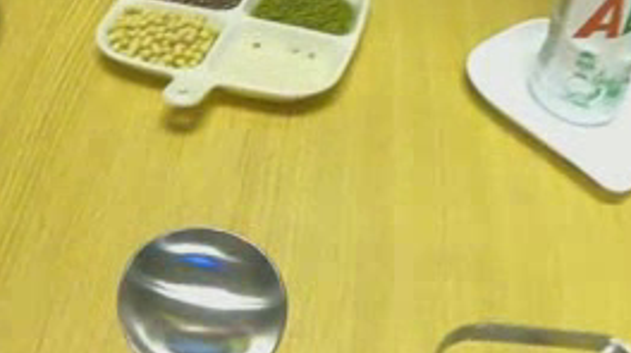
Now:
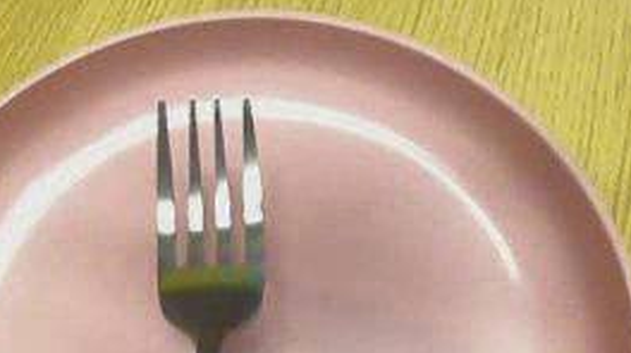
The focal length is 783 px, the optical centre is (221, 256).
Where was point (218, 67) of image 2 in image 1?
out of view
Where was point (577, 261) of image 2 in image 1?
out of view
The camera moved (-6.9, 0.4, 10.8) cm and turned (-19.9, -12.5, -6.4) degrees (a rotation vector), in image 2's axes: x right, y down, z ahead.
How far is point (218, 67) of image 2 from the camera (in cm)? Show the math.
Match in image 1: out of view, so can't triangulate
Depth ~ 22.5 cm
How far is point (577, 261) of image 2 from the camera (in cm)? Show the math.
Match in image 1: out of view, so can't triangulate
Depth ~ 19.4 cm
